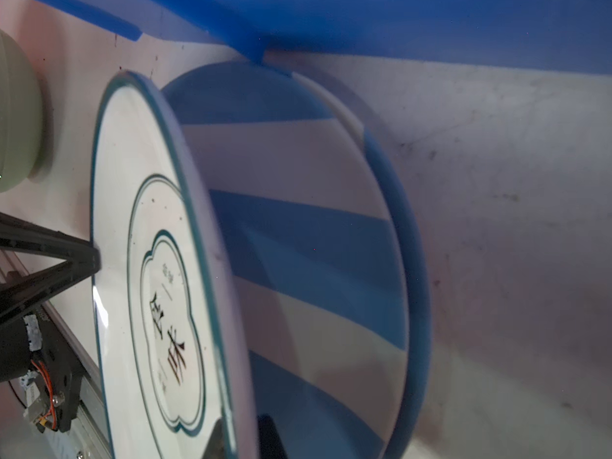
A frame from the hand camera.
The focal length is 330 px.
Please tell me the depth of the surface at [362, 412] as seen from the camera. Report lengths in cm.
Approx. 12.0 cm
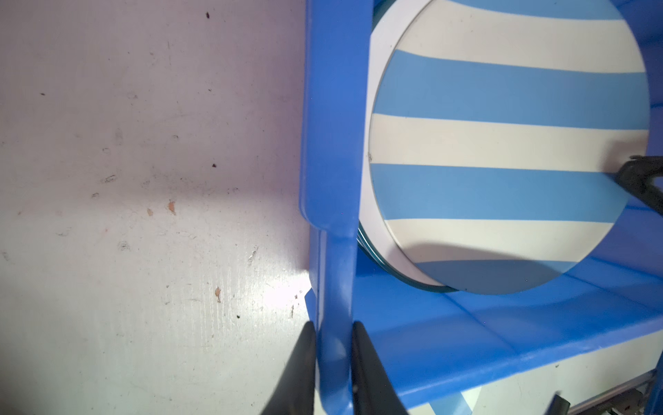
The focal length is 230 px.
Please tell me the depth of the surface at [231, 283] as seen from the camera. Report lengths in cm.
Approx. 16.7 cm
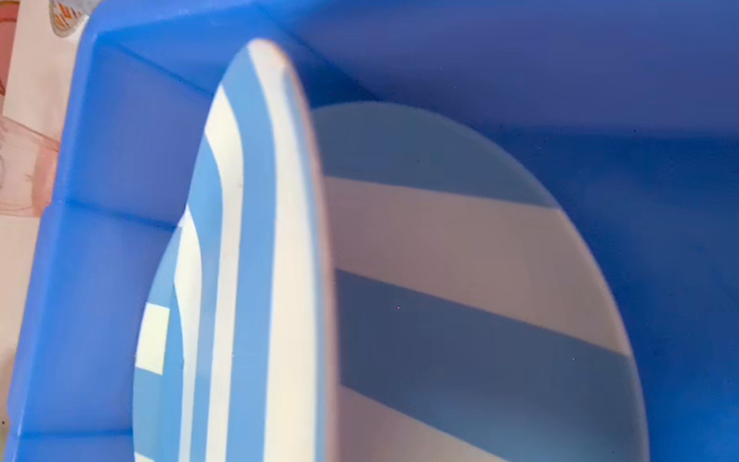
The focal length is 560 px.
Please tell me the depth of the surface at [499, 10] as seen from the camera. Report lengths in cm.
Approx. 13.7 cm
